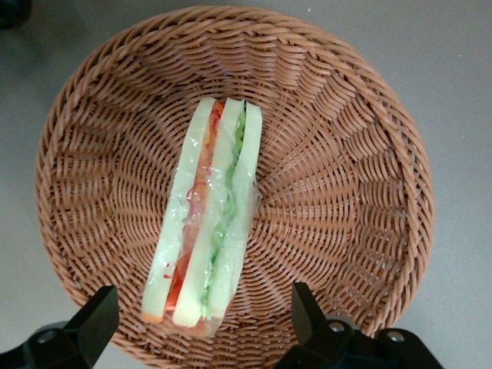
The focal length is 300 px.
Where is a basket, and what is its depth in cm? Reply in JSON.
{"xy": [347, 192], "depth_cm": 23.9}
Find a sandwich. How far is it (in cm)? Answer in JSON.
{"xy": [206, 223], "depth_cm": 18.1}
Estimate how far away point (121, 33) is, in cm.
19.0
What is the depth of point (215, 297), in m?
0.177
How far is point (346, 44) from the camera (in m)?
0.176
